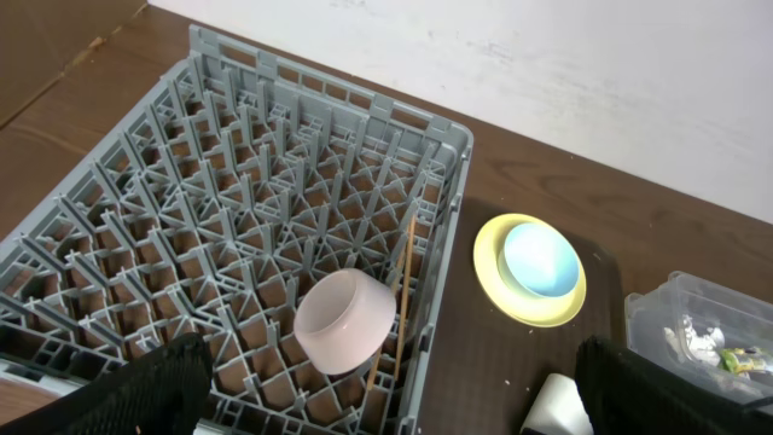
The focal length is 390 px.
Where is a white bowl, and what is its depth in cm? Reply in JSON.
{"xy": [344, 315], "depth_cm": 39.6}
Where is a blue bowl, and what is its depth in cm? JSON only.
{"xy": [538, 255], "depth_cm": 61.2}
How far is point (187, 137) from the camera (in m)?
0.583
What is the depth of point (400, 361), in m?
0.489
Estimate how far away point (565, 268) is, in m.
0.593
